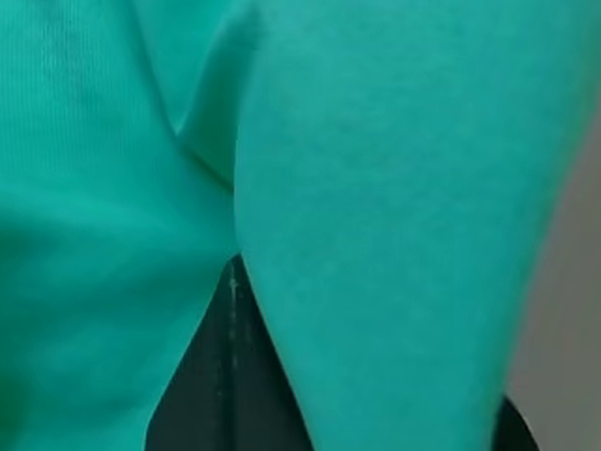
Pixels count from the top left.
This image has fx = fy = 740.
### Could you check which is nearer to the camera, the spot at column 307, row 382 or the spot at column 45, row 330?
The spot at column 307, row 382.

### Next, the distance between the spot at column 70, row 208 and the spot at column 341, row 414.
That's roughly 0.049 metres.

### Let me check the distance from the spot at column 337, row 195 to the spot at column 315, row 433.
roughly 0.020 metres

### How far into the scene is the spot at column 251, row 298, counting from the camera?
0.068 metres, roughly.

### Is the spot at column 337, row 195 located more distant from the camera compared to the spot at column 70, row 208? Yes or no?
No

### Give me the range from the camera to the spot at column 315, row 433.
0.063 metres.

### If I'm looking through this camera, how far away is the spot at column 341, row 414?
It's about 0.062 metres away.

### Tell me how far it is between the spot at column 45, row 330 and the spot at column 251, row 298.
They're about 0.037 metres apart.

